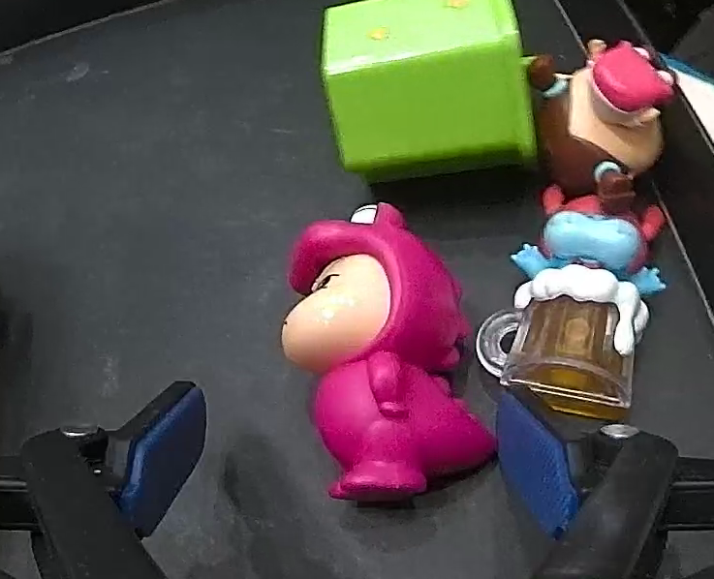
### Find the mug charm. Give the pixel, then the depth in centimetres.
(573, 350), 15 centimeters

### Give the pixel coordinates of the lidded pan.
This image doesn't seem to have a lidded pan in it.

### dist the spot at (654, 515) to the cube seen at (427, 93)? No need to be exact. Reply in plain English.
As the crow flies, the spot at (654, 515) to the cube seen at (427, 93) is 12 centimeters.

